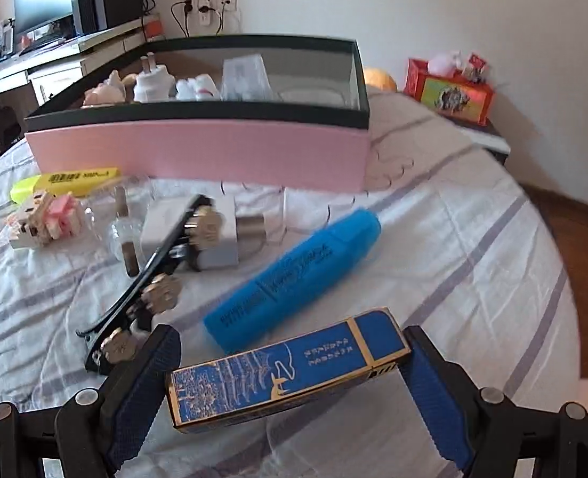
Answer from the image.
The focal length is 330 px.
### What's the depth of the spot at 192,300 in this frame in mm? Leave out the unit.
150

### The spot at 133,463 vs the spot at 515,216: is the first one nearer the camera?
yep

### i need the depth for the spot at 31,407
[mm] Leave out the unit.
98

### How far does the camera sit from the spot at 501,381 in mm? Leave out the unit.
118

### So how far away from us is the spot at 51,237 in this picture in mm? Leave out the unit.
167

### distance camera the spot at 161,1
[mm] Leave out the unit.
1071

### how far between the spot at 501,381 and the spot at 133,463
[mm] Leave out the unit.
159

